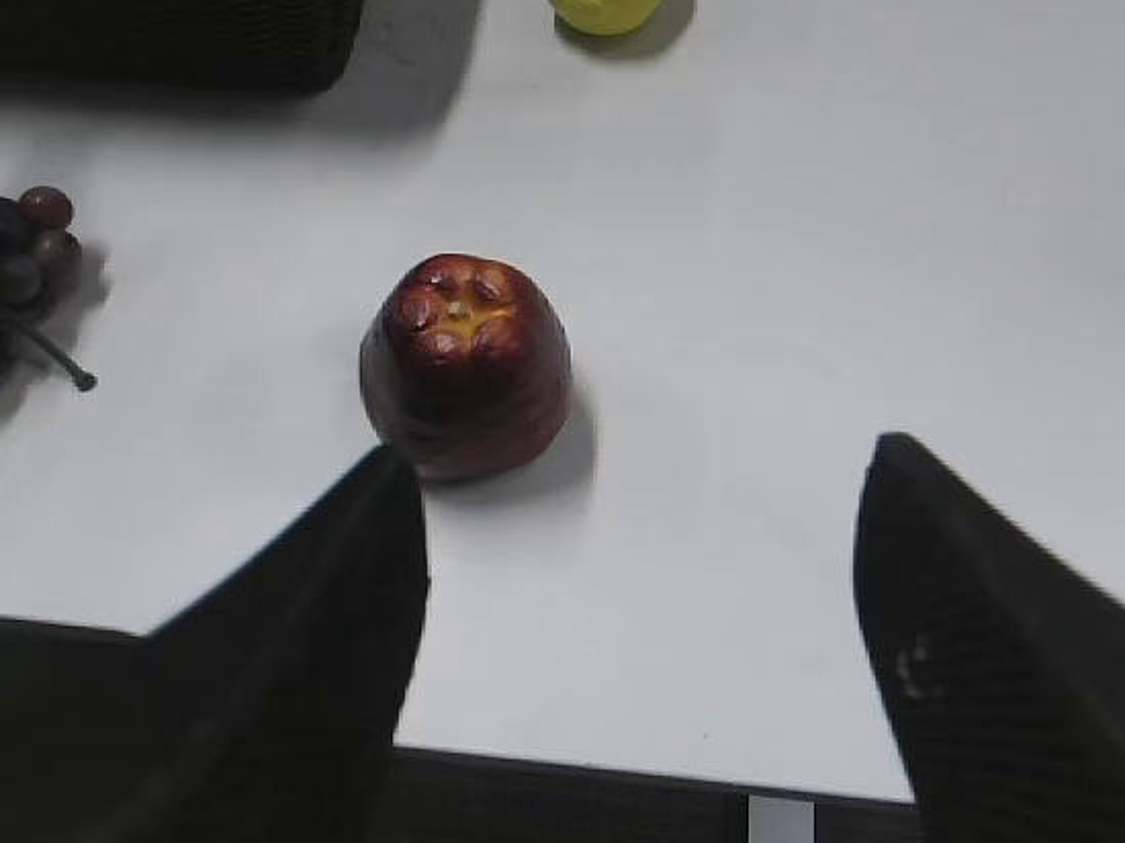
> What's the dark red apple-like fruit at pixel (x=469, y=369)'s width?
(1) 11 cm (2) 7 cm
2
